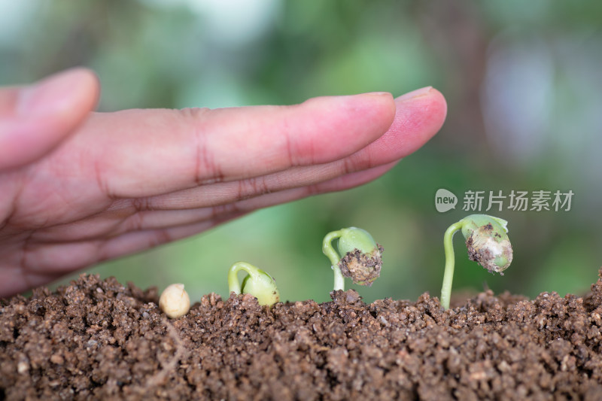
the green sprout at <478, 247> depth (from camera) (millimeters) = 156
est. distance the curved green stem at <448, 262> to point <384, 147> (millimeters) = 36
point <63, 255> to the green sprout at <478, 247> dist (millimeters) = 117
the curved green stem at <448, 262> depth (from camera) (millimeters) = 164
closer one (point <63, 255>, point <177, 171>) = point <177, 171>
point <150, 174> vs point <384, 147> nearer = point <150, 174>
